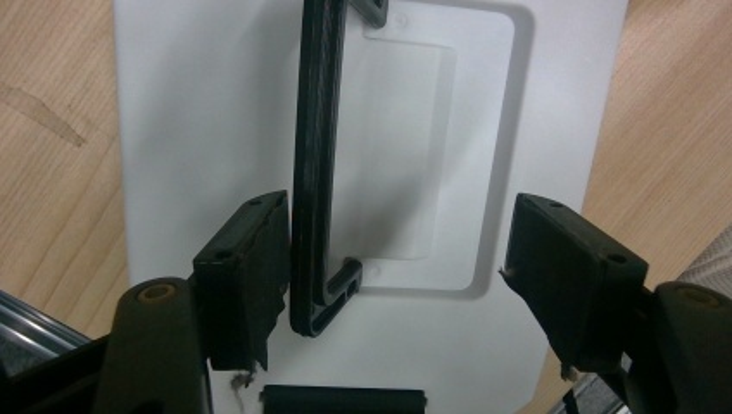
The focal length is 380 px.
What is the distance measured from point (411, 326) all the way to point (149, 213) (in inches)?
4.52

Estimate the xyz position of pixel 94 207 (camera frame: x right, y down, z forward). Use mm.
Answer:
(-117, 1, 160)

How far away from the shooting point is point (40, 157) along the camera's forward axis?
0.15 metres

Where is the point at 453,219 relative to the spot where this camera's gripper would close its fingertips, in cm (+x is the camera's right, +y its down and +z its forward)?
(2.5, -0.1, 3.8)

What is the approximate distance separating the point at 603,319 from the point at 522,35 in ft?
0.35

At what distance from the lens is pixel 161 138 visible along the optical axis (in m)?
0.14

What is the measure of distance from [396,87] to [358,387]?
4.99 inches

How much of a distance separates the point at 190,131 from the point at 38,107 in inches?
2.73

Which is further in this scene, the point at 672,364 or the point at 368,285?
the point at 368,285

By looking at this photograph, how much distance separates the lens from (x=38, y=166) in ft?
0.51

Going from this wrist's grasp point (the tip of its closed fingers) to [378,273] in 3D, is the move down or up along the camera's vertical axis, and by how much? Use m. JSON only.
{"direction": "down", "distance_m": 0.021}

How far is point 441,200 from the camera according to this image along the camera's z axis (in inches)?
5.83

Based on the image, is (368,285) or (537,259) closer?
(537,259)

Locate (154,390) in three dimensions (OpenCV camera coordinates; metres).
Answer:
(-0.028, 0.025, 0.050)

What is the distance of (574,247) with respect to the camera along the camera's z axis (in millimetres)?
74

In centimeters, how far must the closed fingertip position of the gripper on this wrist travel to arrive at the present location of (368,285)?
4.9

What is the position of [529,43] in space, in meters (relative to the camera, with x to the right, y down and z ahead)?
(0.060, -0.060, 0.136)

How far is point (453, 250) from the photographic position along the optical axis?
0.502 ft

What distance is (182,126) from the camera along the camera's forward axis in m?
0.14

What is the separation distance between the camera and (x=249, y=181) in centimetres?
13.6

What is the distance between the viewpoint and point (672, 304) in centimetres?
6.2

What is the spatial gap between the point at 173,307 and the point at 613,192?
0.608 feet

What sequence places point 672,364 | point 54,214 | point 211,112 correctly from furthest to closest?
point 54,214 → point 211,112 → point 672,364

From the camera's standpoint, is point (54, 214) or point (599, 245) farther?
point (54, 214)

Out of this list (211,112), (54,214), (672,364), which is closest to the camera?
(672,364)

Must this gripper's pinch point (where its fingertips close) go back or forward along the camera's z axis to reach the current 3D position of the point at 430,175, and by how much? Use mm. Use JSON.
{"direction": "forward", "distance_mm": 33}

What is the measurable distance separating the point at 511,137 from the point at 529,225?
0.206 feet
